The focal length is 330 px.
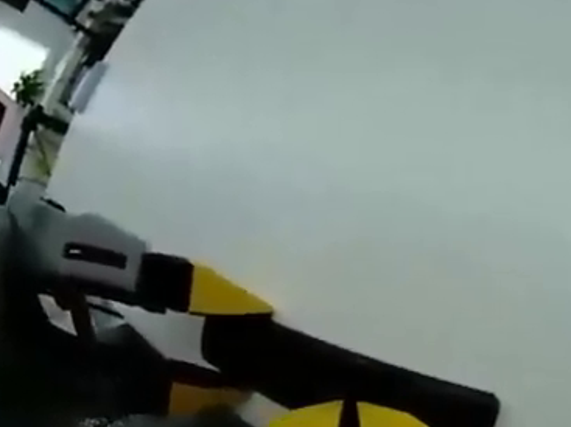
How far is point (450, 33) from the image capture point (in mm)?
153

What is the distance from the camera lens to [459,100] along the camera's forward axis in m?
0.139

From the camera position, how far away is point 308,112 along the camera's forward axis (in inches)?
7.56

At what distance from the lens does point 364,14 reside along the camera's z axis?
0.639 feet

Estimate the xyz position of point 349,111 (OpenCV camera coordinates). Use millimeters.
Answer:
(34, -58, 175)

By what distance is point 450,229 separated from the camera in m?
0.126

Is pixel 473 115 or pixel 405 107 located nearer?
pixel 473 115

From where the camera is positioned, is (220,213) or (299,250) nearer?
(299,250)

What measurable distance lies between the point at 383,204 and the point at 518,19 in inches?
5.58

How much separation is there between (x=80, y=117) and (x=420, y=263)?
70.1cm

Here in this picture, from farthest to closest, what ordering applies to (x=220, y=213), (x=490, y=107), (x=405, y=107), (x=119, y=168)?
(x=119, y=168)
(x=220, y=213)
(x=405, y=107)
(x=490, y=107)

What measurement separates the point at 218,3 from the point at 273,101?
23.6 centimetres

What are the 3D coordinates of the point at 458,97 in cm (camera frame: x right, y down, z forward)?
(8.3, -6.1, 14.0)

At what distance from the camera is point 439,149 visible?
0.139m

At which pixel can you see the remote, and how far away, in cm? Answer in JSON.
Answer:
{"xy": [313, 373], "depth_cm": 12.8}

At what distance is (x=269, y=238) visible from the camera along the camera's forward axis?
18.0cm

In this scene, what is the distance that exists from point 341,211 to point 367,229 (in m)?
0.017

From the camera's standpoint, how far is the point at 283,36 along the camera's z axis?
23.5 cm
